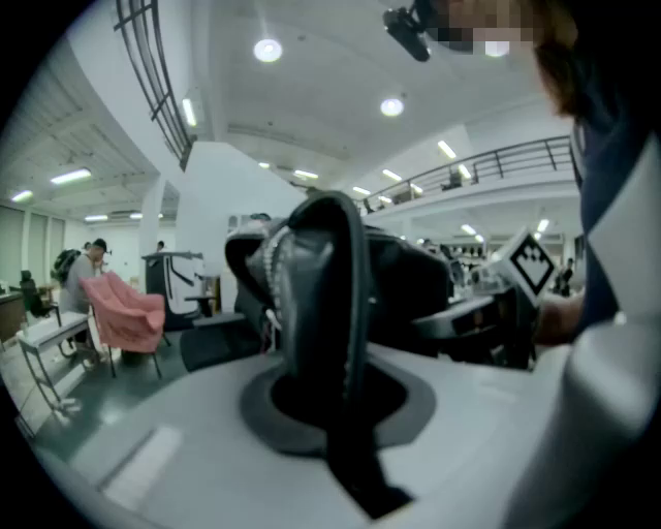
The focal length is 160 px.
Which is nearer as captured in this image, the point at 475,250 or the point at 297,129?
the point at 475,250

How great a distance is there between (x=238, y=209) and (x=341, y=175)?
21.522 ft

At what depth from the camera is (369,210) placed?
20.788ft

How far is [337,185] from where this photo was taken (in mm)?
8549

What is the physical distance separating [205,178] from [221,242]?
4.937 ft

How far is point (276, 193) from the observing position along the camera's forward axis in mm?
3324

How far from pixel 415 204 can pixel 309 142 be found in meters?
5.204

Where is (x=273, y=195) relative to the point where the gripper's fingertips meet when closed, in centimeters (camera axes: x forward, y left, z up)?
(317.1, 136.2, 162.9)

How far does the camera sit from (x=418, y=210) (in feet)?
13.126

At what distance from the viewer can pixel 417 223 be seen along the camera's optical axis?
449.4 centimetres

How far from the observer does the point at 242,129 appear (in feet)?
15.081

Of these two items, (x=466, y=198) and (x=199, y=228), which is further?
(x=466, y=198)

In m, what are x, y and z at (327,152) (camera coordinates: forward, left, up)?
(6.248, 0.194, 5.149)

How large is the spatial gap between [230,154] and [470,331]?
14.531 ft

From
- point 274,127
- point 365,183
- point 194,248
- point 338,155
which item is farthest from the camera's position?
point 365,183

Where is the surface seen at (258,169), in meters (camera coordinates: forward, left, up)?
(3.106, 1.710, 2.202)

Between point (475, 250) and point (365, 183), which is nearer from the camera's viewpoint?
point (475, 250)

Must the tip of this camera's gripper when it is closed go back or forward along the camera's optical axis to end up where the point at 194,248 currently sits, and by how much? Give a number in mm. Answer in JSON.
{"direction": "forward", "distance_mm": 2381}

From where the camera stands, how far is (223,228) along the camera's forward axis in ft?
8.969

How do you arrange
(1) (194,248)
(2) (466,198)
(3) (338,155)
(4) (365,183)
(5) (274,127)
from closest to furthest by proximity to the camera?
(1) (194,248)
(2) (466,198)
(5) (274,127)
(3) (338,155)
(4) (365,183)

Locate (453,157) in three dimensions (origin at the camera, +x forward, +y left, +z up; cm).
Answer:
(471.5, -506.2, 444.6)

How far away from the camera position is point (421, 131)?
162.88 inches

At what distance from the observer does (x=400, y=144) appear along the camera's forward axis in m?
5.008

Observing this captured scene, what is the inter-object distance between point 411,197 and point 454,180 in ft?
4.557

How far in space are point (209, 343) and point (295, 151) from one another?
794.9 centimetres

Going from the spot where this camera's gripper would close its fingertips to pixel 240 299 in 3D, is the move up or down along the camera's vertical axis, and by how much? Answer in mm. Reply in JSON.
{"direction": "down", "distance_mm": 213}

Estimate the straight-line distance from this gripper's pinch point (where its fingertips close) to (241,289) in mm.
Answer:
1220
